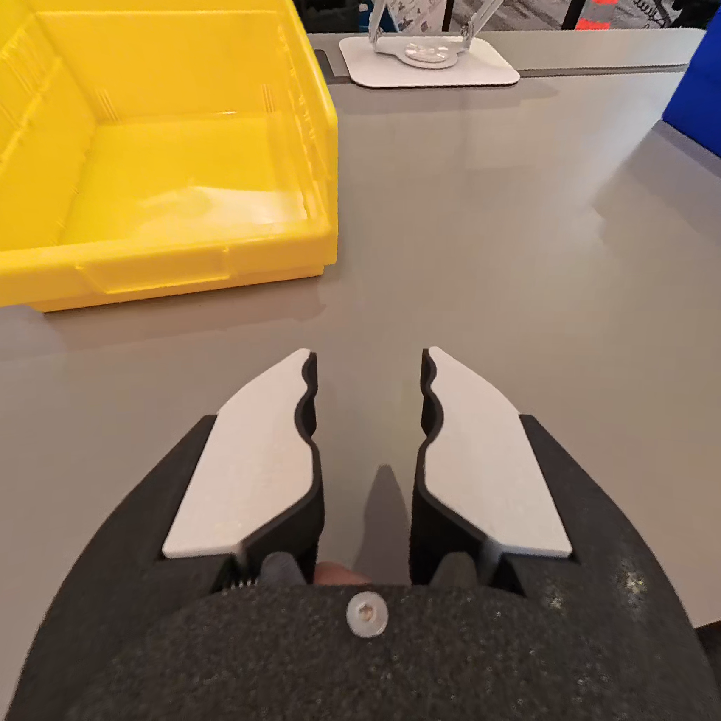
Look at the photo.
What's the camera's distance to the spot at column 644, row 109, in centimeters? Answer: 43.2 centimeters
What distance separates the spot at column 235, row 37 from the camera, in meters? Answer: 0.344 meters
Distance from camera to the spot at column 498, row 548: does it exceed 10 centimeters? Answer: No
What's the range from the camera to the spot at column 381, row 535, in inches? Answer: 6.3 inches
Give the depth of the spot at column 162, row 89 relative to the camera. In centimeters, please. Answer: 36.2 centimeters
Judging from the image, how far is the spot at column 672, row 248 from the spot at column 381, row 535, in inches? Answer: 13.2 inches
